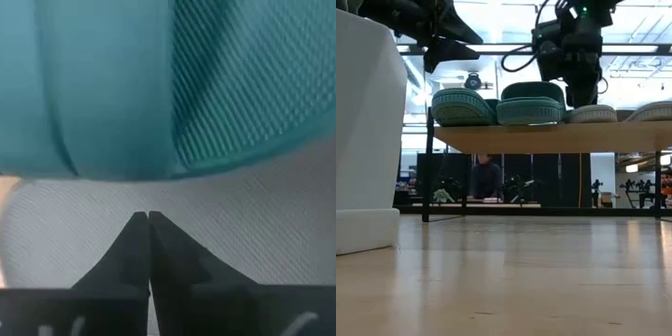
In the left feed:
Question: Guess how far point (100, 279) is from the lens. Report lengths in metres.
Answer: 0.059 metres.

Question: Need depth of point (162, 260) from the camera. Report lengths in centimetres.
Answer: 7.8 centimetres.

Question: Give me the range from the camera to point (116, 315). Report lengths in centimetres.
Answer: 3.5 centimetres.

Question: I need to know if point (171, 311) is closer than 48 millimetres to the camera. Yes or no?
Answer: No.

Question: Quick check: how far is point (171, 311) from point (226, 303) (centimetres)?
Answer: 3.1 centimetres.

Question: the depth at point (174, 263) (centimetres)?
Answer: 7.0 centimetres.

